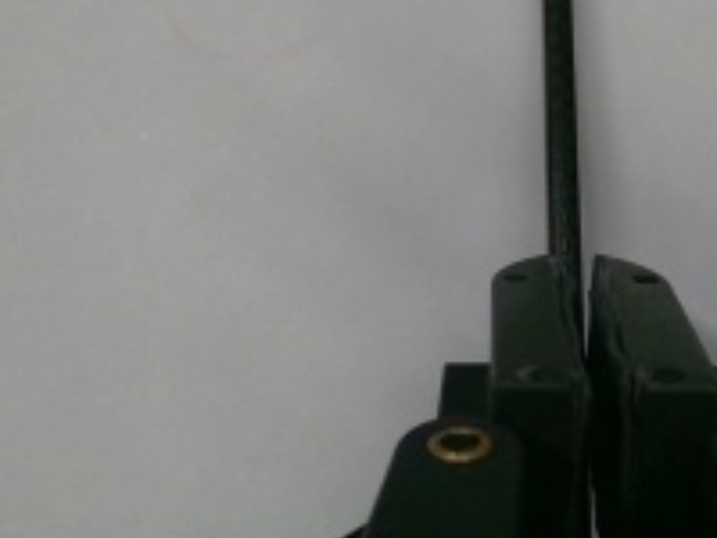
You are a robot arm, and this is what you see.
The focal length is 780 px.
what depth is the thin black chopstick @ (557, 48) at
14.0cm
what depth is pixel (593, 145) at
13.1cm
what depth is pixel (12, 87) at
16.1cm
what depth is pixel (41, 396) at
13.1cm
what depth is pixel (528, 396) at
7.2cm
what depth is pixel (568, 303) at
8.8cm
